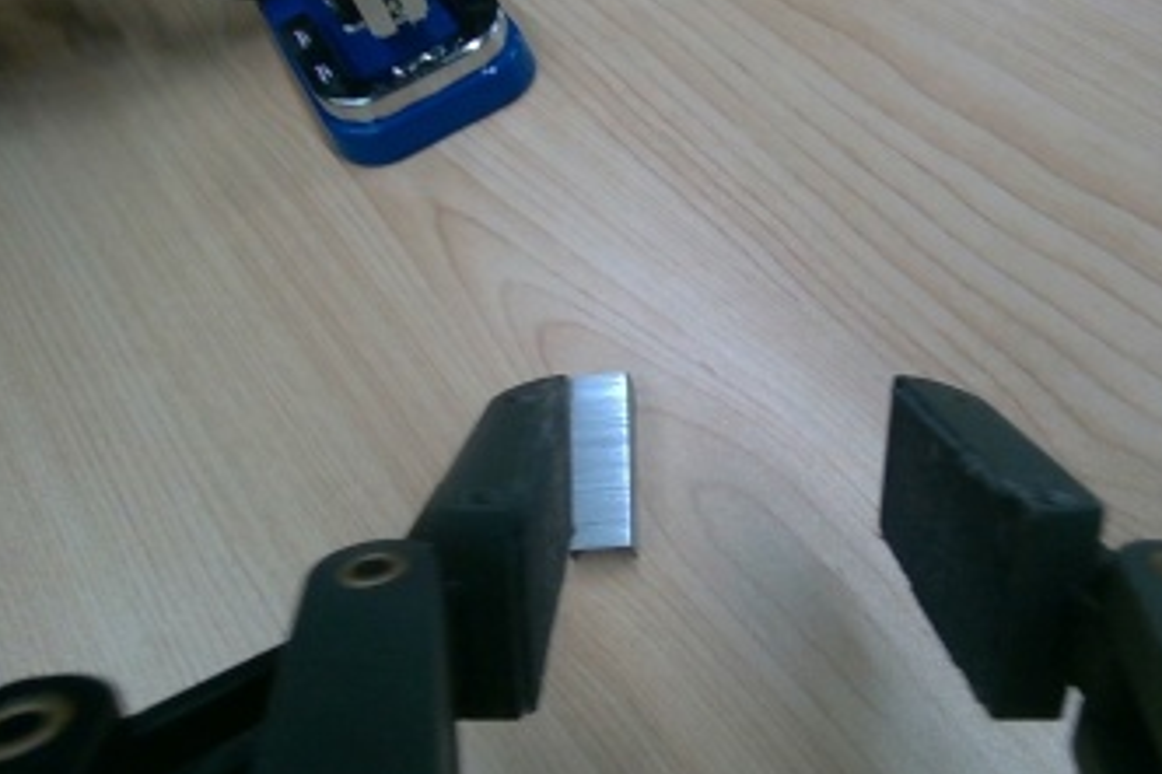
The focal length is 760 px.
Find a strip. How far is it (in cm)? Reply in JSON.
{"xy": [600, 457], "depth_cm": 14.6}
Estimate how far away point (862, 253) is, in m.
0.17
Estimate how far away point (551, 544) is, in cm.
8.6
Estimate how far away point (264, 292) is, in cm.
18.2
